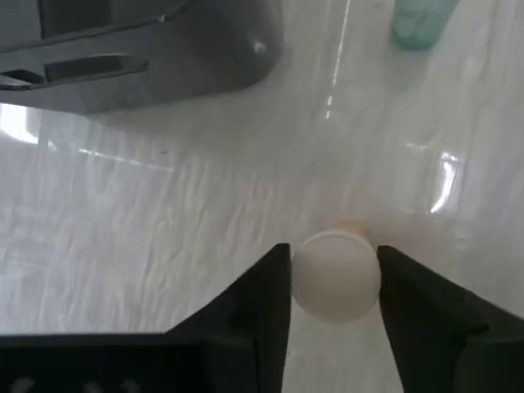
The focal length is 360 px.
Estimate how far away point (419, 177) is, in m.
0.156
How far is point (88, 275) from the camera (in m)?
0.180
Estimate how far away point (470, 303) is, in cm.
6.9
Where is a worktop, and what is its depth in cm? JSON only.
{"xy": [521, 194], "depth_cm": 15.0}
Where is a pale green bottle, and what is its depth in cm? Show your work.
Position in the image: (423, 21)
Edges: (392, 23), (446, 23)
Apparent span = 446 - 392 = 54 px
True span ≈ 2.2 cm
Depth = focal length * true span / apparent span = 360 * 2.2 / 54 = 14.7 cm
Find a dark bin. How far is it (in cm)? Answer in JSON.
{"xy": [113, 45], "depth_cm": 9.7}
